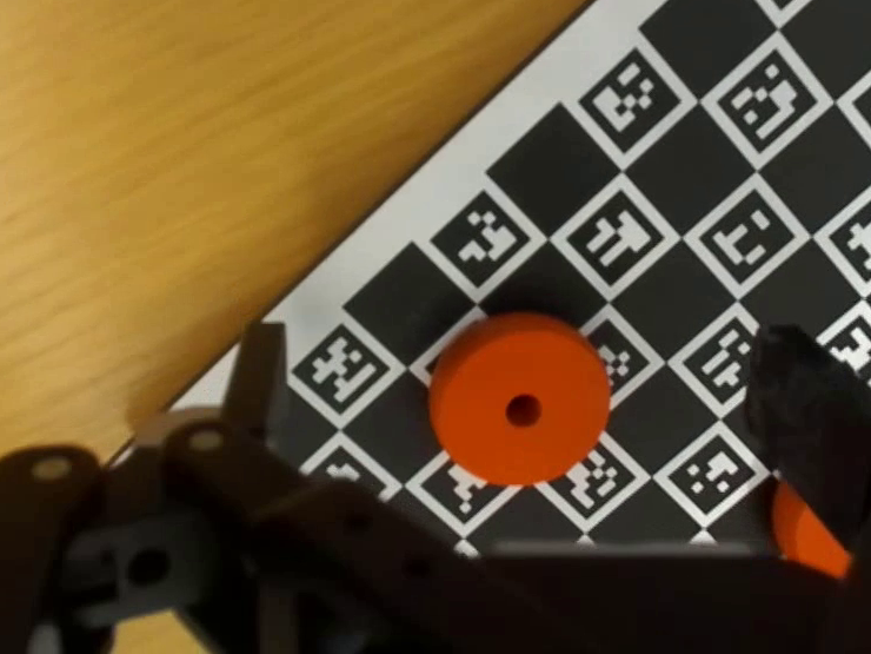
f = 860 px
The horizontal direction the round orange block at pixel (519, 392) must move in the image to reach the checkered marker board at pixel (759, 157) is right.
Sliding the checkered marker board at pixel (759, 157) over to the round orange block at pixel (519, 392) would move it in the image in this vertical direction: down.
